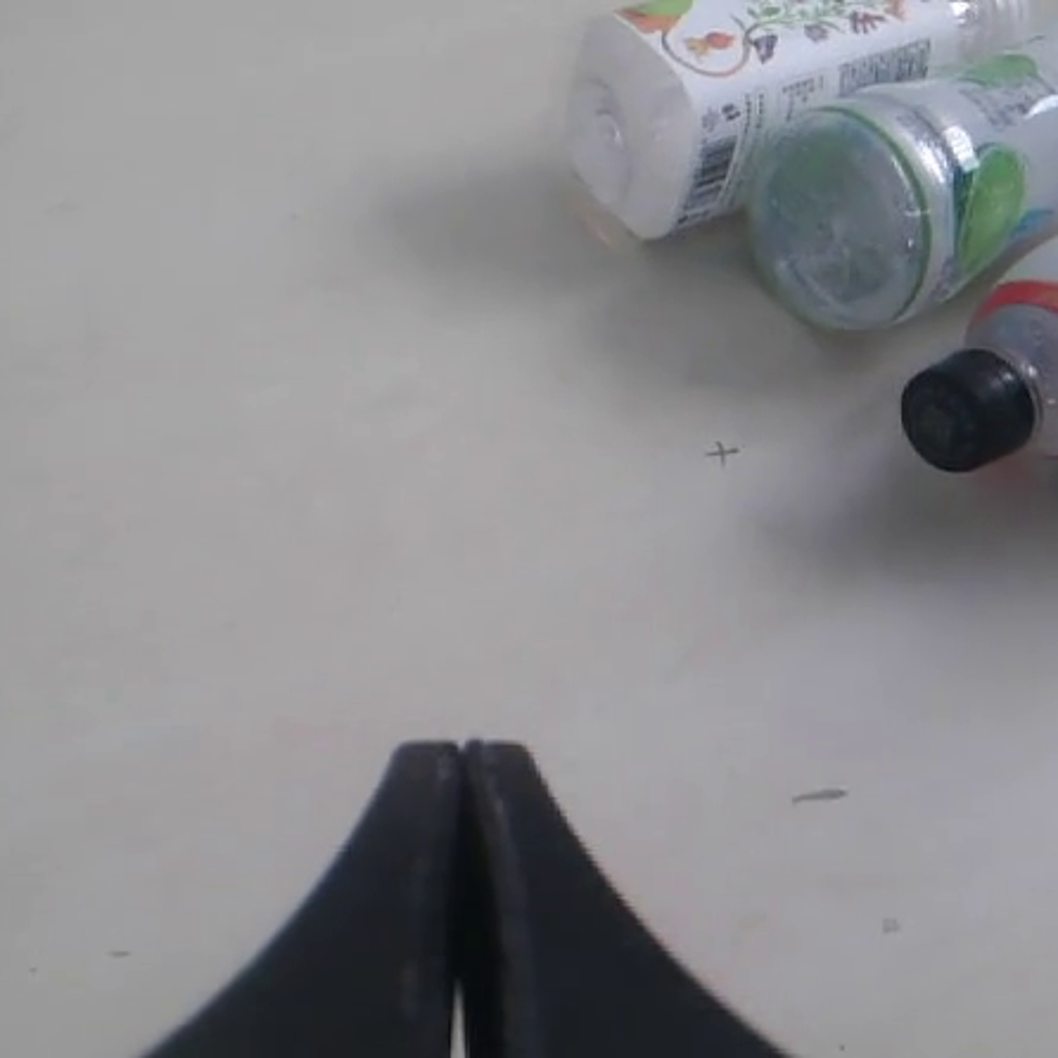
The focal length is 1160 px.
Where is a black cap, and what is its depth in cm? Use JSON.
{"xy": [969, 409], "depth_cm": 30.3}
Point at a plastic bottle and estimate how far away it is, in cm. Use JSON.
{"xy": [895, 190], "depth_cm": 32.6}
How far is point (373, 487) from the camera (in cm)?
32.4
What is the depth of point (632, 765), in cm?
28.3
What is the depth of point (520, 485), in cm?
32.9
